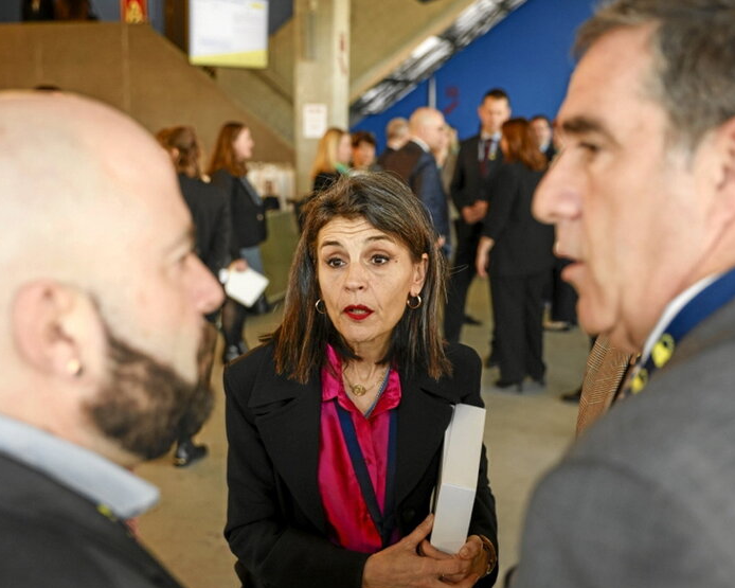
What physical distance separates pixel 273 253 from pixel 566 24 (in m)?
7.10

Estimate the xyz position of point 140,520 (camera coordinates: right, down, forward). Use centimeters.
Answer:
(-99, 99, 357)

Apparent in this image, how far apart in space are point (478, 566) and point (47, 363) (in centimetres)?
109

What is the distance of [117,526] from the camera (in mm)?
736

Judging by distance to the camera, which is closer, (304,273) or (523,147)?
(304,273)

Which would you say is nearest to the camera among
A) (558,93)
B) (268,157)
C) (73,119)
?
(73,119)

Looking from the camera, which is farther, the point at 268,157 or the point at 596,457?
the point at 268,157

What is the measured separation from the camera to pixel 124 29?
9177mm

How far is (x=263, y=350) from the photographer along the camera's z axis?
175 cm

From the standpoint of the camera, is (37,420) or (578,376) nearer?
(37,420)

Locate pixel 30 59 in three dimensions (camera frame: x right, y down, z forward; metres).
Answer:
(-3.82, -2.65, 9.25)

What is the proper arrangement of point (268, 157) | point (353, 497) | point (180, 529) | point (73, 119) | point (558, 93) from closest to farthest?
point (73, 119) → point (353, 497) → point (180, 529) → point (268, 157) → point (558, 93)

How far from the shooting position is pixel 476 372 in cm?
180

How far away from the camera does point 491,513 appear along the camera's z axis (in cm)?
172

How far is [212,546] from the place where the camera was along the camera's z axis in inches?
134

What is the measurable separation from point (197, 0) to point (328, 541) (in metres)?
8.70

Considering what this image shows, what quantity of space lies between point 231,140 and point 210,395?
4.99 metres

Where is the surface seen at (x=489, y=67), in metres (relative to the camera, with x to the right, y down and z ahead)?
(1.92, -3.55, 12.87)

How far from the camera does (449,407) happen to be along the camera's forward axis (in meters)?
1.69

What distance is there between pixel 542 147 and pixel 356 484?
699cm

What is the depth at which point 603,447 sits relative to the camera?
646 millimetres

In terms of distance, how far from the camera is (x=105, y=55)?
30.1ft

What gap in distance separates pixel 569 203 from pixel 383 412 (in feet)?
2.96
